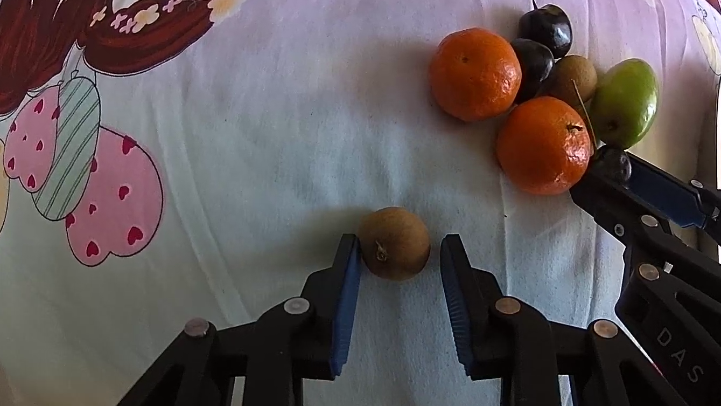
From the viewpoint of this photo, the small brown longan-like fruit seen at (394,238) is 11.1 centimeters away.
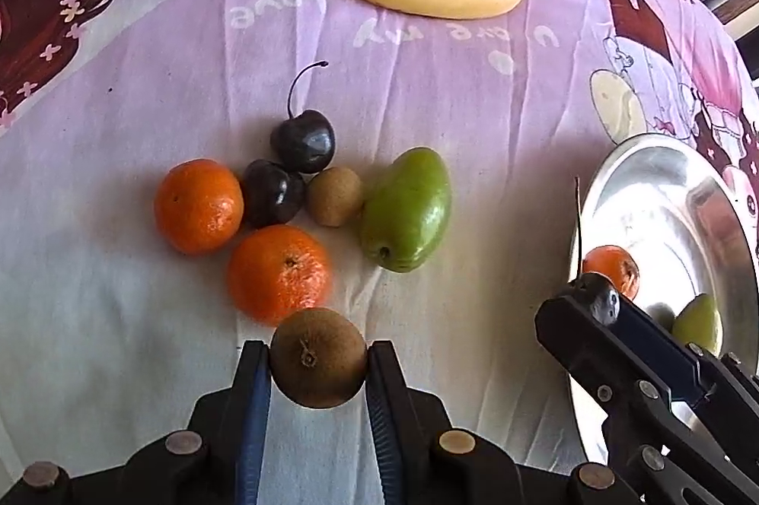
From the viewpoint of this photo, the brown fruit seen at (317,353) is 11.1 centimeters away.
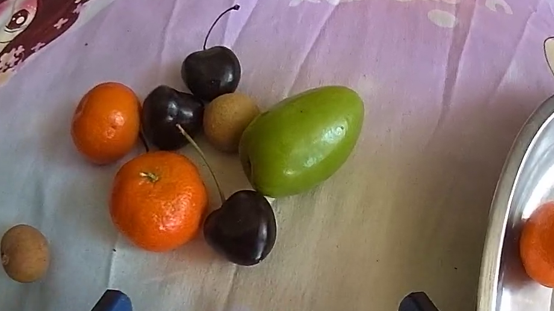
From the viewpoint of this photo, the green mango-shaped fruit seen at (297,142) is 13.6 centimeters away.
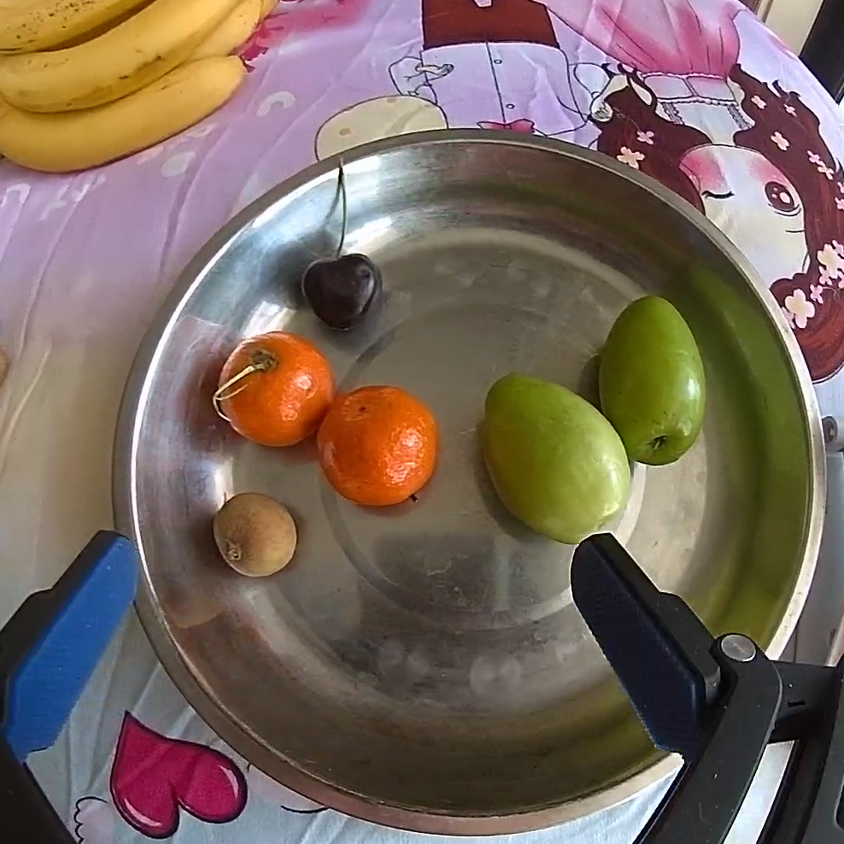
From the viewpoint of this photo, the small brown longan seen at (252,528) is 15.2 centimeters away.
